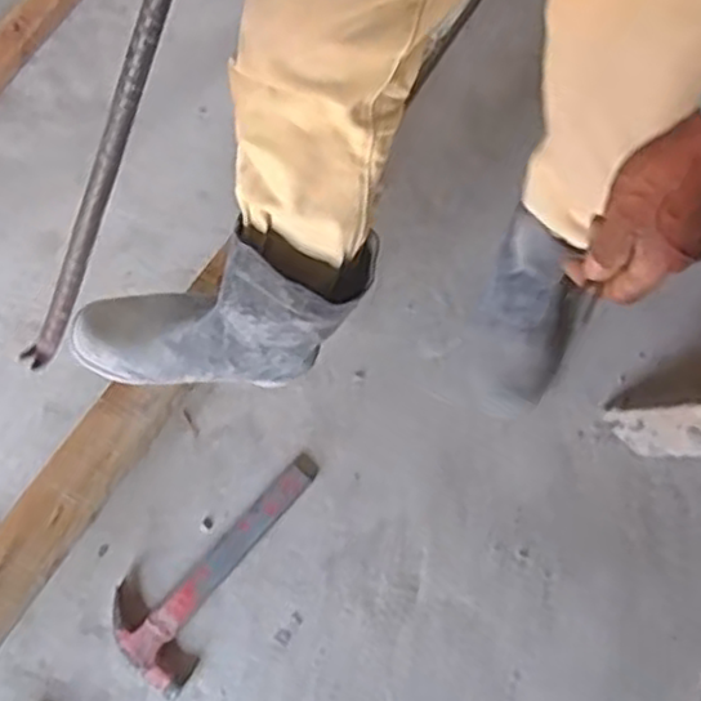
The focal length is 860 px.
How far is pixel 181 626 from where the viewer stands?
98.9 centimetres

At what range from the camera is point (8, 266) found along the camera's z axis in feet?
3.636

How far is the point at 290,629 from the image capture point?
101.9cm

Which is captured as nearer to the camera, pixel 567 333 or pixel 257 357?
pixel 257 357

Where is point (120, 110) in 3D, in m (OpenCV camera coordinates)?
(-0.187, -0.196, 0.664)

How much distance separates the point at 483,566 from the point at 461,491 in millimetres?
85

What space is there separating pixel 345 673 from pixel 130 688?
0.233 m

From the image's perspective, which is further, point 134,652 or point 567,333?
point 567,333

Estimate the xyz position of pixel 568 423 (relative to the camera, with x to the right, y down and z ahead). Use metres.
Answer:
(0.259, 0.079, 1.113)

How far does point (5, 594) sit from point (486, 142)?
82.4 cm

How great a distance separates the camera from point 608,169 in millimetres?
656

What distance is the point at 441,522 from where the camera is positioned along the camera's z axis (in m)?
1.074

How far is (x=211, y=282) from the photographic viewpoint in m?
0.992

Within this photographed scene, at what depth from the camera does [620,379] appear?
112.7 cm

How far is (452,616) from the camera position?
1.036 m

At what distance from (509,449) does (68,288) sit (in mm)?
581

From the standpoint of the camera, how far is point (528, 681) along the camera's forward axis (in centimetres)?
102.1

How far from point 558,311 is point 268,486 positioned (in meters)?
0.419

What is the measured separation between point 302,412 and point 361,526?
5.79 inches

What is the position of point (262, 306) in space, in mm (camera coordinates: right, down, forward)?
(-84, -45, 802)
